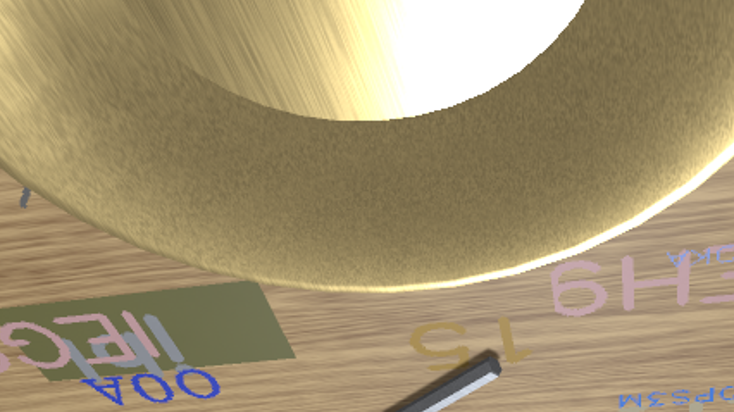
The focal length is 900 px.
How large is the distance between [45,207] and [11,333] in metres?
0.06

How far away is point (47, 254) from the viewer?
24.5cm

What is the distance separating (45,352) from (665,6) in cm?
21.0

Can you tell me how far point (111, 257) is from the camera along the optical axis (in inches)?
9.64

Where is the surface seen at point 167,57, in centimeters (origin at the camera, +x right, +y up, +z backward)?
(-4.2, 3.1, -18.8)

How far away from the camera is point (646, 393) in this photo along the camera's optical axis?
284 millimetres

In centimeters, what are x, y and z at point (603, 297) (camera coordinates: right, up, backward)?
(6.6, -2.5, -24.8)

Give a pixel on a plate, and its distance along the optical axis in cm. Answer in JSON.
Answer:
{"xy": [355, 56], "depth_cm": 18.6}

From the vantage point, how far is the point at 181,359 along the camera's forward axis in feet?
0.92

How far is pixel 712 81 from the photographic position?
0.17 meters

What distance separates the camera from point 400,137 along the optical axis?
19.9 cm

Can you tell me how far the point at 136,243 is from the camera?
0.20m

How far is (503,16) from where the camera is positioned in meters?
0.18

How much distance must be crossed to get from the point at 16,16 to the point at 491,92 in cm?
9.6
